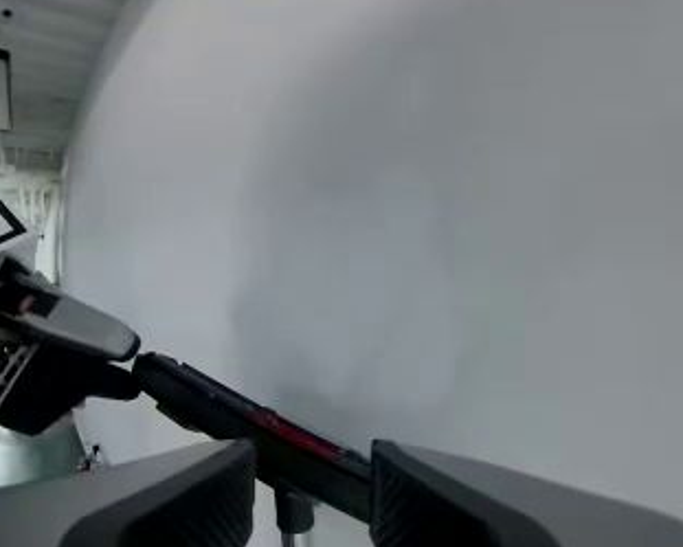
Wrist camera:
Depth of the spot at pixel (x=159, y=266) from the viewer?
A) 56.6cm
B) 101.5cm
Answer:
A
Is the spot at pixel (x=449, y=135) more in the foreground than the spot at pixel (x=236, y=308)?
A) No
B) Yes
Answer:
B
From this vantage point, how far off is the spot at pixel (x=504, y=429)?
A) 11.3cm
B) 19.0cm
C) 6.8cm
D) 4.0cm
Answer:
B
